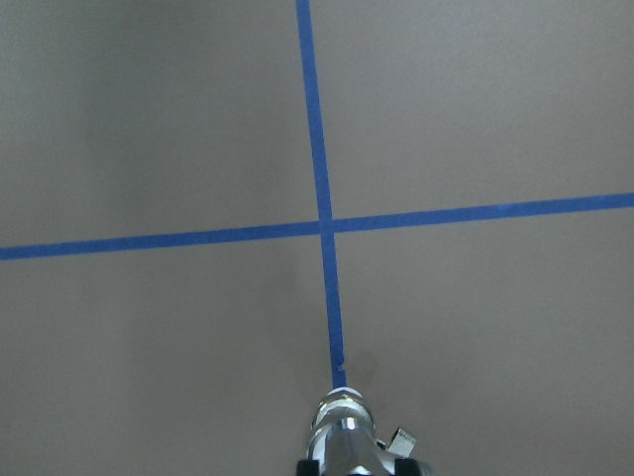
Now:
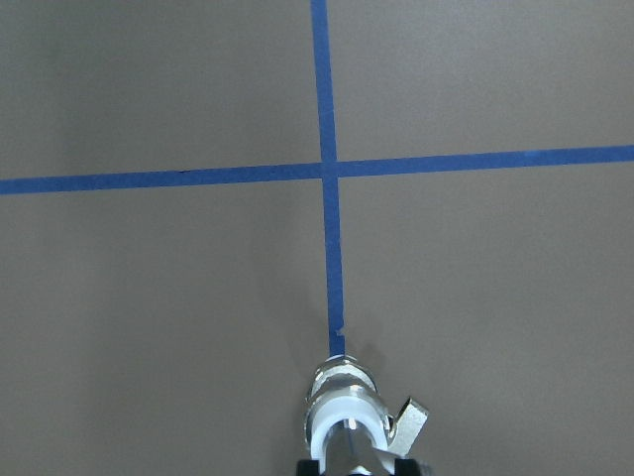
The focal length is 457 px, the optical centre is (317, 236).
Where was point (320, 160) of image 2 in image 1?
[318, 218]
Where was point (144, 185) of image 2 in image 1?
[168, 245]
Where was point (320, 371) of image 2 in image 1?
[323, 403]
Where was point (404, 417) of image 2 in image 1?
[394, 445]
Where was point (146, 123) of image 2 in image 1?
[168, 192]
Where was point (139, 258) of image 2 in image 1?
[166, 307]
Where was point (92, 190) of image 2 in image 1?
[125, 251]
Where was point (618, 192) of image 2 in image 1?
[584, 239]
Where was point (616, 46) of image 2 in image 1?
[578, 107]
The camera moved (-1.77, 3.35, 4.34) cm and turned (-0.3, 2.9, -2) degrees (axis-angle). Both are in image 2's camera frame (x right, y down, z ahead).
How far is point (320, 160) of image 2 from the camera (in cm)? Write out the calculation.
In image 1: (318, 218)
Lens distortion: small
Without the rotation = (318, 218) rotated by (0.3, -2.9, 2) degrees = (296, 215)
Shift in y = 215 - 160 = 55 px
Pixels from centre = 215 - 236 = -21 px
Depth = (focal length * move down - pixels from centre * move ahead) / shift = (457 * 3.35 - (-21) * 4.34) / 55 = (1530.95 - (-91.14)) / 55 = 1622.09 / 55 = 29.5 cm
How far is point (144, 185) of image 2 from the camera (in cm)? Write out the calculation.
In image 1: (168, 245)
Lens distortion: small
Without the rotation = (168, 245) rotated by (0.3, -2.9, 2) degrees = (142, 237)
Shift in y = 237 - 185 = 52 px
Pixels from centre = 237 - 236 = 1 px
Depth = (focal length * move down - pixels from centre * move ahead) / shift = (457 * 3.35 - 1 * 4.34) / 52 = (1530.95 - 4.34) / 52 = 1526.61 / 52 = 29.4 cm
